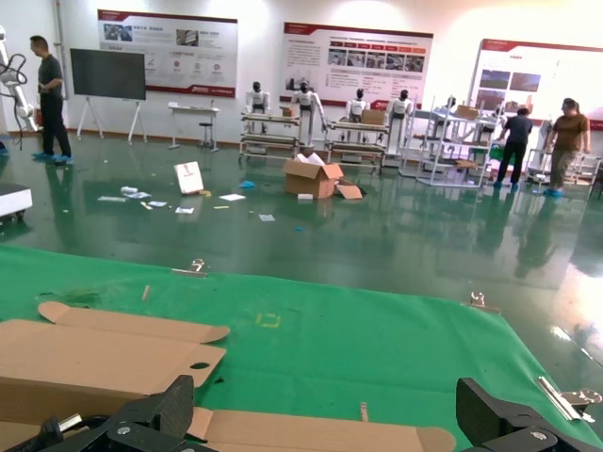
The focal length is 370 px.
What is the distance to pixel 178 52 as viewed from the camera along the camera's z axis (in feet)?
17.568

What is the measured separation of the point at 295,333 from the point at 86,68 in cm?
666.6

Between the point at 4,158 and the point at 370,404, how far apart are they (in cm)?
567.9

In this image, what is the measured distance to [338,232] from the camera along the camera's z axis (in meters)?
3.023

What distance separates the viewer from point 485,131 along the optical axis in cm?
482.7

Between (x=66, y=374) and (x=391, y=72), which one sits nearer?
(x=66, y=374)

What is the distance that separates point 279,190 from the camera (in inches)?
165.79

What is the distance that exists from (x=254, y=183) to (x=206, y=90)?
199.1 cm

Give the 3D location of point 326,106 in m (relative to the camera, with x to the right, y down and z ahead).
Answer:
(0.327, -1.736, 5.263)

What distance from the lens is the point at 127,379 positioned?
41.3cm

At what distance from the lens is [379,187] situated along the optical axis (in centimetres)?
460.1

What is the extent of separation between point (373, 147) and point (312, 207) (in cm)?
218.4

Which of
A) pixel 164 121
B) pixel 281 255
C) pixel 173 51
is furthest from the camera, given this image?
pixel 164 121

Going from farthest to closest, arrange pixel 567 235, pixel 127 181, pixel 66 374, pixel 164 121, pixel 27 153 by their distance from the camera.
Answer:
pixel 164 121, pixel 27 153, pixel 127 181, pixel 567 235, pixel 66 374

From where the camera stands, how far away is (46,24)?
543.8 centimetres

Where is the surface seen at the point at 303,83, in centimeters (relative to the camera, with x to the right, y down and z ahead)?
(0.5, -204.3, 518.3)

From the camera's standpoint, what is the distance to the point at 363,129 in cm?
522.8

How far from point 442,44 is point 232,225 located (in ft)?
12.398

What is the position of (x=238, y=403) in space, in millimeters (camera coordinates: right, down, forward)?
(-79, 214, 449)

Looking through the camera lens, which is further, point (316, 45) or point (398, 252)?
point (316, 45)

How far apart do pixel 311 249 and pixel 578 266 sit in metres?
1.918

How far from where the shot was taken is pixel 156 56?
5.432 metres

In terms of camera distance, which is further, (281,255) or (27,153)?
(27,153)
